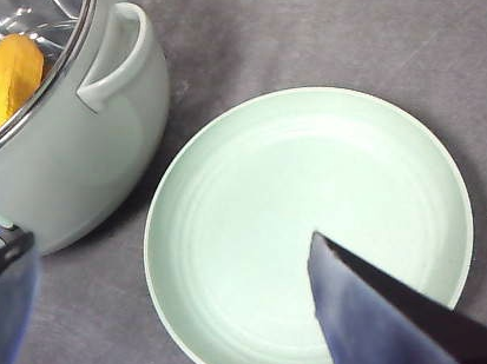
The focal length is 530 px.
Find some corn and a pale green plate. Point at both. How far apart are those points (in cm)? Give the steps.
Corn: pixel (17, 61), depth ~ 43.7 cm
Pale green plate: pixel (300, 161), depth ~ 36.9 cm
Gap across the image ~ 23.1 cm
Depth gap = 43.7 - 36.9 = 6.8 cm
Straight-line distance = sqrt(gap across the image**2 + depth gap**2) = sqrt(23.1**2 + 6.8**2) = 24.1 cm
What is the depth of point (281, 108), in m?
0.380
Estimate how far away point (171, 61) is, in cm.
48.1
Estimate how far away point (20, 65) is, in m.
0.439
